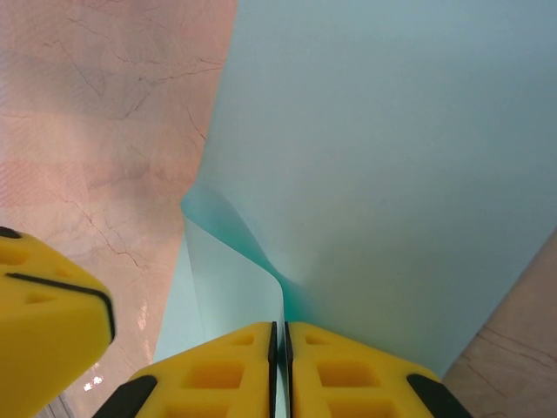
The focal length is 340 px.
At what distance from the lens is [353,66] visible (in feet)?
0.264

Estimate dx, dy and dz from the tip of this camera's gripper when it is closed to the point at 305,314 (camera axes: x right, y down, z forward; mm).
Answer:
(7, -5, 4)

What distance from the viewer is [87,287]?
0.084 metres

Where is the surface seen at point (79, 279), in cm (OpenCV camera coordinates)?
(-5.0, 1.7, 8.6)

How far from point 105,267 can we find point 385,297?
0.505 feet

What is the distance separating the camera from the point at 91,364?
0.266 feet

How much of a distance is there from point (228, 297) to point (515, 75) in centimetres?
9.8

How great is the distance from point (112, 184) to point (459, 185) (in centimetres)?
15.2

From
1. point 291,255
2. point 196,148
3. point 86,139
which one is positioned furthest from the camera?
point 86,139

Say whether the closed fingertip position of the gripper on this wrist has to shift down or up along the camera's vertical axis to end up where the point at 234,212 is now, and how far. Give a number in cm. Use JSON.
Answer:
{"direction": "up", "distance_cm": 3.4}

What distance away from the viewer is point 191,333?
136 mm

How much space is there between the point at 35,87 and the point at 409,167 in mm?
251

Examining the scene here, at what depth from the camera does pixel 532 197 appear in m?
0.061

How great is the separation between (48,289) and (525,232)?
100mm

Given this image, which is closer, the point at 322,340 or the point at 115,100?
the point at 322,340

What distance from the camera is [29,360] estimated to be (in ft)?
0.224

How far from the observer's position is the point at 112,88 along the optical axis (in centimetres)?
15.6

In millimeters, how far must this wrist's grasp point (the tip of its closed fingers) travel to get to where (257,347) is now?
21

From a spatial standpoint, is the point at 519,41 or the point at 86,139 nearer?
the point at 519,41

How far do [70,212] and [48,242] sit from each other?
2.17 inches

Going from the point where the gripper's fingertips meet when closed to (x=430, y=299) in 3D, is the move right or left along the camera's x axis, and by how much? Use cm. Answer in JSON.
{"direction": "right", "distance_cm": 3.3}

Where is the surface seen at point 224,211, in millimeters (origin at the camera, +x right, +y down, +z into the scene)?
(-17, 0, 116)

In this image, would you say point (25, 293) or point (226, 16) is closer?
point (25, 293)

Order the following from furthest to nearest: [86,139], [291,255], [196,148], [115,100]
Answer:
1. [86,139]
2. [115,100]
3. [196,148]
4. [291,255]

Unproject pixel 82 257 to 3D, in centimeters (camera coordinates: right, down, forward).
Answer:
(-11.4, 2.8, 20.2)

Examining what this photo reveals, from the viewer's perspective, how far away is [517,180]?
62mm

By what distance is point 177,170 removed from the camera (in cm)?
13.0
